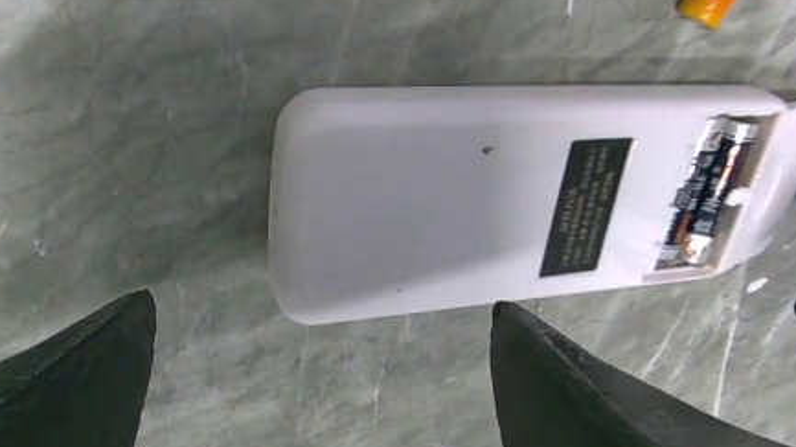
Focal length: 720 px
Q1. Lateral offset, tool tip to the battery at pixel <710, 140> in millimetres? A rough figure will do.
A1. 95 right

Q2. If I'm looking through this camera, how far away is the battery at pixel <710, 140> in millimetres? A rough figure will do.
A2. 179

